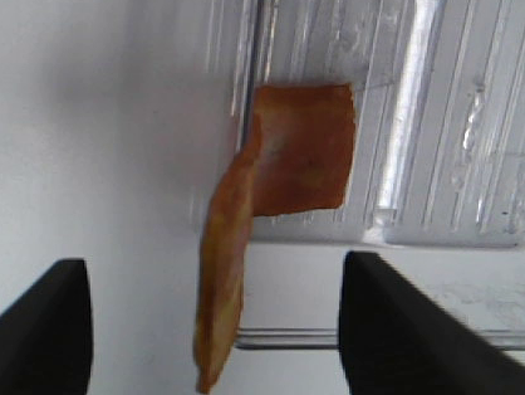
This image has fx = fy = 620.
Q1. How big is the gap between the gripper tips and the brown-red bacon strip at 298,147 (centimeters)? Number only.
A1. 8.8

